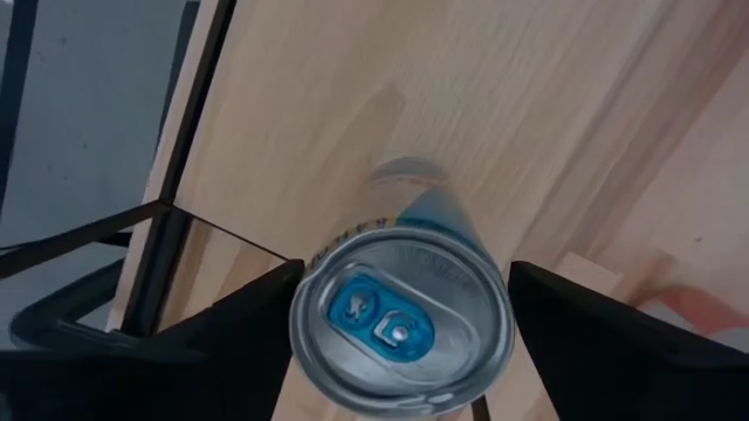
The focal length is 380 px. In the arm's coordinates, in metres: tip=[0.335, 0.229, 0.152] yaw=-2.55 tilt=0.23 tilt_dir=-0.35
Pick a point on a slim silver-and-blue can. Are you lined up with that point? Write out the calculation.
Slim silver-and-blue can: pixel (398, 322)
Where the gripper would land: (412, 280)
Gap right in the picture ~ -0.002 m
Gap up in the picture ~ -0.003 m
Picture right, in the arm's axes = (cos(yaw), sin(yaw)) = (cos(-2.55), sin(-2.55)) = (-0.830, -0.558)
Picture up, in the arm's axes = (-sin(yaw), cos(yaw)) = (0.558, -0.830)
Move = gap right * picture right + gap up * picture up = -0.002 * (-0.830, -0.558) + (-0.003) * (0.558, -0.830) = (0.000, 0.004) m
New position = tip + move = (0.335, 0.229) + (0.000, 0.004) = (0.335, 0.233) m
Distance to move = sqrt(0.000**2 + 0.004**2) = 0.004 m
Lined up (within 0.02 m)? 0.004 < 0.02, so yes
